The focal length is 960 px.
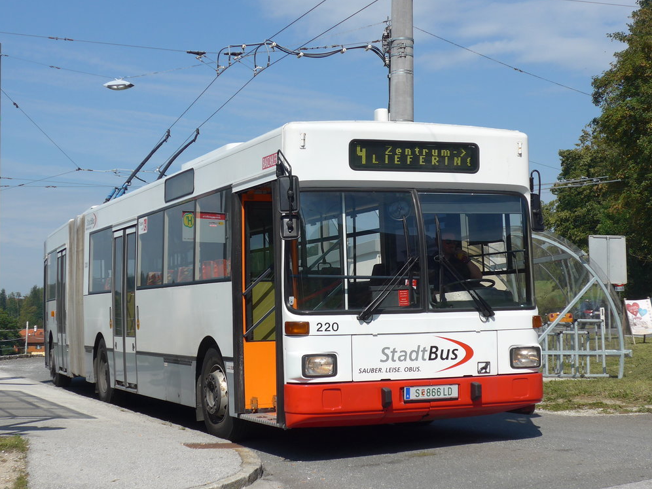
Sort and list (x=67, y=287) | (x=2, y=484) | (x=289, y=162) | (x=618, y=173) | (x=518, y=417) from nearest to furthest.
(x=2, y=484) → (x=289, y=162) → (x=518, y=417) → (x=67, y=287) → (x=618, y=173)

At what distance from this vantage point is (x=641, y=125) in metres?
40.4

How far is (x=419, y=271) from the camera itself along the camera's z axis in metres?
9.03

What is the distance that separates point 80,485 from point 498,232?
15.1ft

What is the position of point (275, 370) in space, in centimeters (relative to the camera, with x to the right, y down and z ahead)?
(-47, 118, 899)

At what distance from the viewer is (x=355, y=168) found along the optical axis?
358 inches

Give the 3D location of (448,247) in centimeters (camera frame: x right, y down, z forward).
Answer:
(117, 3, 912)

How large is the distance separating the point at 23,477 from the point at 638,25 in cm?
4097

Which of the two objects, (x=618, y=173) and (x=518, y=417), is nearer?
(x=518, y=417)

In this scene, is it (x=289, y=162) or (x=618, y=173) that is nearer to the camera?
(x=289, y=162)

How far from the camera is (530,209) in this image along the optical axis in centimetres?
980

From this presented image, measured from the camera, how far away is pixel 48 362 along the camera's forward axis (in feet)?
68.9

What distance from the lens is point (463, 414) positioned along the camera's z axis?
917cm

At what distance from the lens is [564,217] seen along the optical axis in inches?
2561

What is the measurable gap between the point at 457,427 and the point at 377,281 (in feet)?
9.93

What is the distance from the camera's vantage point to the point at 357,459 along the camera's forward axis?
8.92 metres

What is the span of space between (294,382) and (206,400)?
2428 millimetres

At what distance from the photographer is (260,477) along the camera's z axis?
811cm

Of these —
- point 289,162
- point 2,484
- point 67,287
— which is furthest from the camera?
point 67,287

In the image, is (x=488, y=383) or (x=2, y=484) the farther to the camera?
(x=488, y=383)

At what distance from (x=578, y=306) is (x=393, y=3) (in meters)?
7.07

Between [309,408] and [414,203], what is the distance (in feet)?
7.25

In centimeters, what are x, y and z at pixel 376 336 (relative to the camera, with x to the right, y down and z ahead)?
(47, 85, 882)
